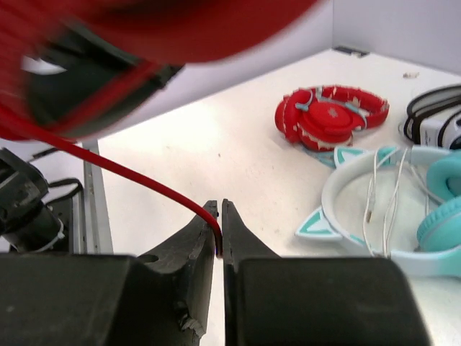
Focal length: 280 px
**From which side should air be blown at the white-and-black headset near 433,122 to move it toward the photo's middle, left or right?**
right

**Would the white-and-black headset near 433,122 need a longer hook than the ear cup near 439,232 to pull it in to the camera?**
yes

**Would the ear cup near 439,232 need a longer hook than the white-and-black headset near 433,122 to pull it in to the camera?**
no

